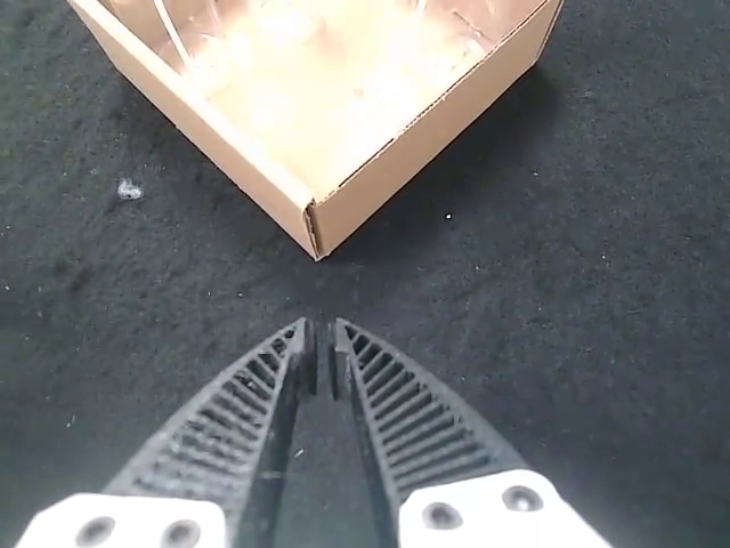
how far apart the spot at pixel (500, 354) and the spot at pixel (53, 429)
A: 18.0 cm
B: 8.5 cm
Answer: A
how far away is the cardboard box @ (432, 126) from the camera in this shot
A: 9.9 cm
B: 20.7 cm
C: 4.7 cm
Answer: B
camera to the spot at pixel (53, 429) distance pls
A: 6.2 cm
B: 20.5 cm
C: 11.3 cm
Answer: B
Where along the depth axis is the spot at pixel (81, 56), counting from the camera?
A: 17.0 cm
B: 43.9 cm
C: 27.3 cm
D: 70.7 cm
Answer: C
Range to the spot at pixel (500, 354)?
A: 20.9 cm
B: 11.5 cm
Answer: A
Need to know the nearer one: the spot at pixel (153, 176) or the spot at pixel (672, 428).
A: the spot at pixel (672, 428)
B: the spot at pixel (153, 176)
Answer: A
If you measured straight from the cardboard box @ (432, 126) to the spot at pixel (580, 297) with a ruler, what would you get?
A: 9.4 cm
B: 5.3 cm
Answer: A
